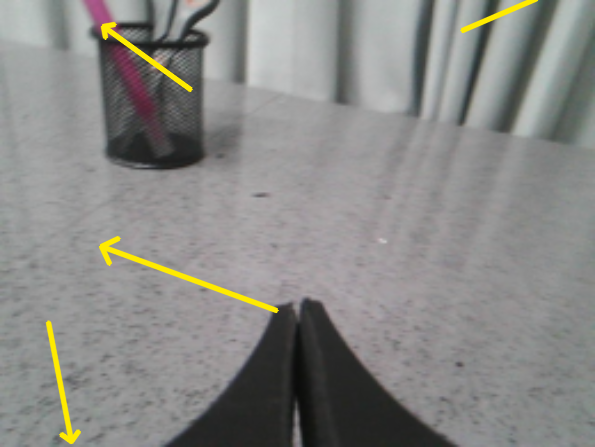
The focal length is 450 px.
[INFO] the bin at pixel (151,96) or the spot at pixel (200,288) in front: the spot at pixel (200,288)
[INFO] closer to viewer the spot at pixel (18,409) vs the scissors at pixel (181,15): the spot at pixel (18,409)
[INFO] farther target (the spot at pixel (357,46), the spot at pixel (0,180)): the spot at pixel (357,46)
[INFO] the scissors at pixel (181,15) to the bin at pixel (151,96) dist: 3 inches
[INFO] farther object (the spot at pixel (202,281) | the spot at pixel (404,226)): the spot at pixel (404,226)
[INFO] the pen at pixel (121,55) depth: 13 inches
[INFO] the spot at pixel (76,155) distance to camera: 15 inches
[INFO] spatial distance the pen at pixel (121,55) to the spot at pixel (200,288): 8 inches
